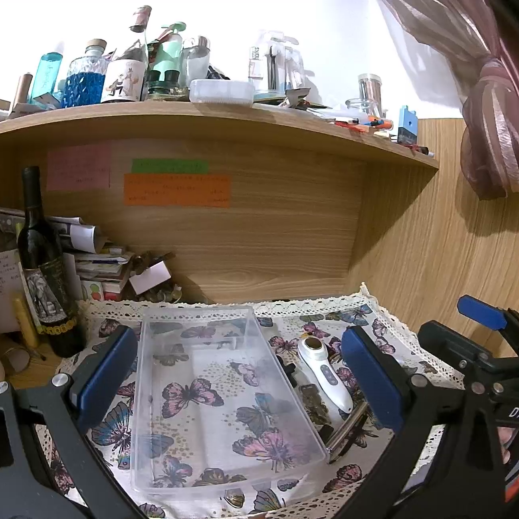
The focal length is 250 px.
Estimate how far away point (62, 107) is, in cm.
19.8
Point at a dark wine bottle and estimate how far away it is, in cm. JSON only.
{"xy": [54, 309], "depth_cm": 27.3}
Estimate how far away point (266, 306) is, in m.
0.477
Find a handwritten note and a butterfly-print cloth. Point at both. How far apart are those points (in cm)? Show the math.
Handwritten note: at (142, 188), depth: about 42.5 cm
Butterfly-print cloth: at (286, 332), depth: about 43.6 cm
Offset across the image: about 38.2 cm
Depth offset = 43.6 - 42.5 = 1.1 cm
Straight-line distance = sqrt(offset across the image^2 + depth offset^2) = sqrt(38.2^2 + 1.1^2) = 38.2 cm
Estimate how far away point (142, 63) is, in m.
0.208
